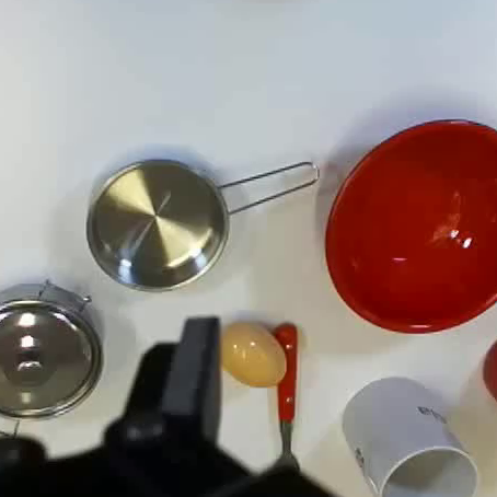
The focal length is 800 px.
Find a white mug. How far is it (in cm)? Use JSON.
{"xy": [413, 458], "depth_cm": 67.2}
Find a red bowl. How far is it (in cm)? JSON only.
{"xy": [438, 206], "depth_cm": 61.8}
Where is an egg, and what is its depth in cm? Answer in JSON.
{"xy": [253, 354], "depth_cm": 60.1}
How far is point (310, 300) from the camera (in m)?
0.63
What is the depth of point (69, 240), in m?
0.57
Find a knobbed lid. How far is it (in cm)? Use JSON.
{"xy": [29, 346], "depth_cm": 56.4}
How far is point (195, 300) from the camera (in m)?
0.61
